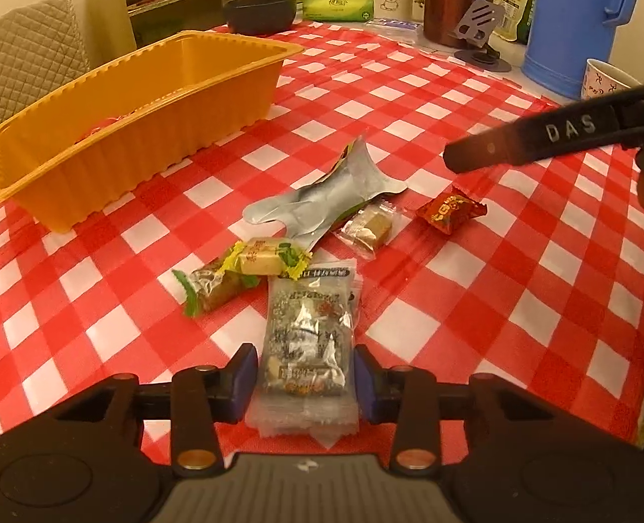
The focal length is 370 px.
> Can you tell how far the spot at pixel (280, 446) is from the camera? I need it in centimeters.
14.4 cm from the camera.
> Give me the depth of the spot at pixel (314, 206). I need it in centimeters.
About 21.5 cm from the camera.
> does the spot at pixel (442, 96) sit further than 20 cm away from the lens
Yes.
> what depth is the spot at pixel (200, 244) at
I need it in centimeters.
Depth: 22.7 cm.
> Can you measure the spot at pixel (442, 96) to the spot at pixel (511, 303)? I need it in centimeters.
Roughly 26.8 cm in a straight line.
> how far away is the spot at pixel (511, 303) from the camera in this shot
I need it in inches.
Around 7.5 in.
